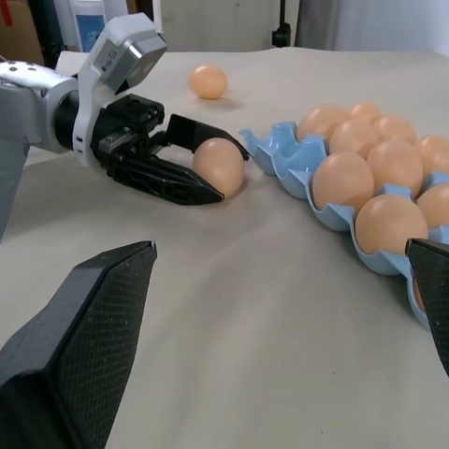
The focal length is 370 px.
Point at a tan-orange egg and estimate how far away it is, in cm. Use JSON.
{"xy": [342, 180], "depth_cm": 23.8}
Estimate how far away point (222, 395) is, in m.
0.16
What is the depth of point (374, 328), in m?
0.20
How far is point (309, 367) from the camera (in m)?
0.18
